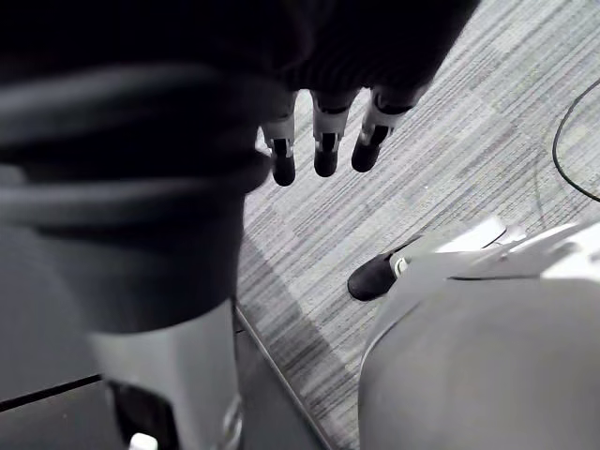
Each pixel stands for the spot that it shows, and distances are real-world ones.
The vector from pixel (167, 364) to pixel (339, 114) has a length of 9.5 cm.
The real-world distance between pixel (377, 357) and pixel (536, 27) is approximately 80.1 cm.
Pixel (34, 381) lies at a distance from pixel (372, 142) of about 22.5 cm.
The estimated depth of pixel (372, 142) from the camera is 13.3 cm.
